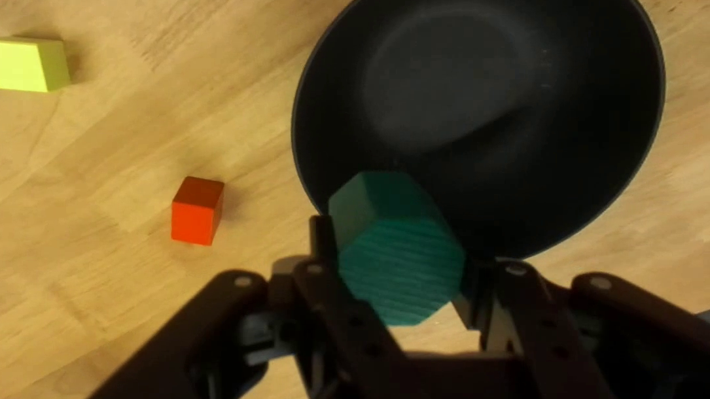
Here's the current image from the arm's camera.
is the orange building block @ (197, 201) thinner than 0.014 m across
Return a boolean. False
What's the depth to the green building block @ (401, 252)? About 0.141 m.
The orange building block @ (197, 201) — how long is it? About 0.044 m.
